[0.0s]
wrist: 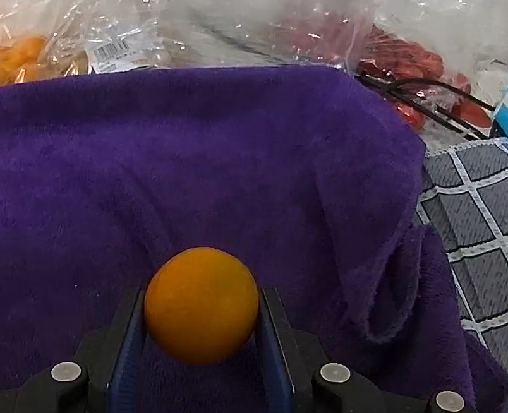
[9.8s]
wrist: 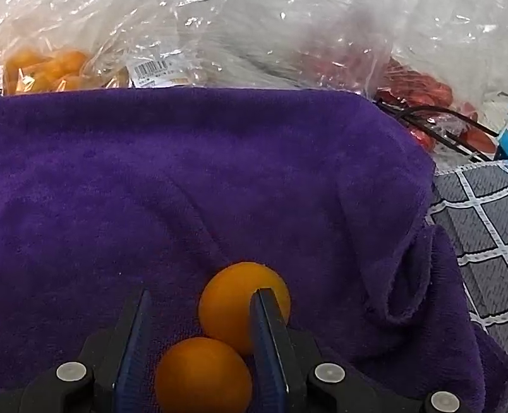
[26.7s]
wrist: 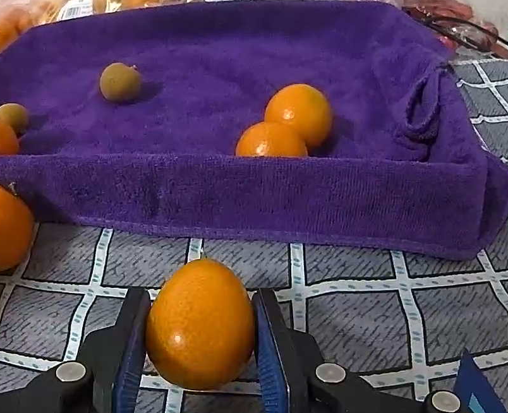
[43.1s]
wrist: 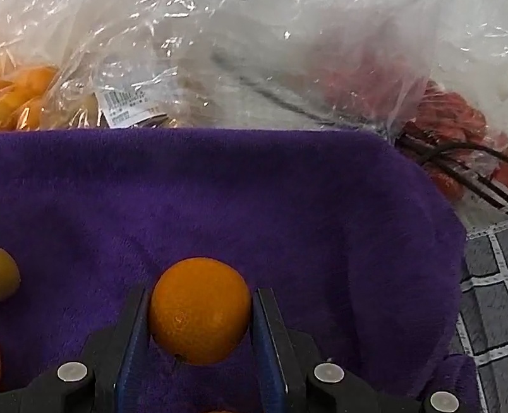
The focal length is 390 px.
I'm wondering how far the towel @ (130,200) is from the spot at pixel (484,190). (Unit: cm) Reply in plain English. Best guess: 20.9 cm.
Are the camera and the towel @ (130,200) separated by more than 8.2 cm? yes
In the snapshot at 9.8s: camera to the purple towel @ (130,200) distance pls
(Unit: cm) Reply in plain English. About 20.4 cm.
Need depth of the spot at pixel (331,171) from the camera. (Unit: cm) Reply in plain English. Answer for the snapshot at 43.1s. Roughly 19.5 cm from the viewpoint.
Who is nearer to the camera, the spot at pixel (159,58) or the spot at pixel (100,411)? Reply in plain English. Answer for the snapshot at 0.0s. The spot at pixel (100,411) is nearer the lens.
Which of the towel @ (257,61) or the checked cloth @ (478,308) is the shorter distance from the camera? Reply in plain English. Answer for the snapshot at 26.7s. That's the checked cloth.
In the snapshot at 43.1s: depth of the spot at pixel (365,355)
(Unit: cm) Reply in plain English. Approximately 14.2 cm.
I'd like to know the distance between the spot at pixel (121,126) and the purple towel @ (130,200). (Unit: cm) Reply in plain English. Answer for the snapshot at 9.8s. About 6.5 cm, straight-line.
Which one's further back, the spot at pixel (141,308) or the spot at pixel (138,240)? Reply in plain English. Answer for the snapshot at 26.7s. My answer is the spot at pixel (138,240).
